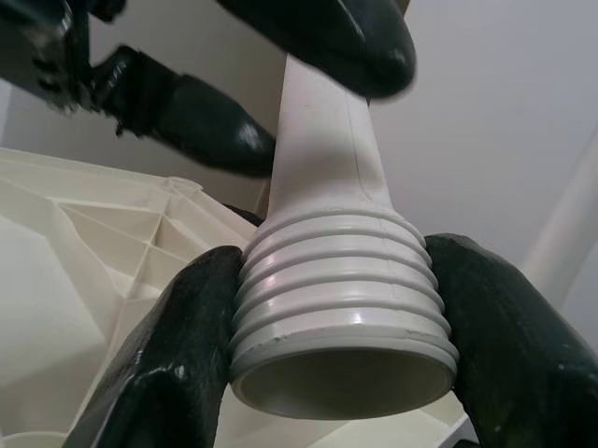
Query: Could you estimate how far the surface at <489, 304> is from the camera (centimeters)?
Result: around 6.4 cm
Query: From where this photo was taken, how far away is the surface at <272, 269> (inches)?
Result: around 2.9 in
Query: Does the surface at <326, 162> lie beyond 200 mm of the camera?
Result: no
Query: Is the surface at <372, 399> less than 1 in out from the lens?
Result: no
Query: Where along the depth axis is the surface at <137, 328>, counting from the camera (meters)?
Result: around 0.064 m
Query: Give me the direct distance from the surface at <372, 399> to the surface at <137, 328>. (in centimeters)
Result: around 5.1 cm
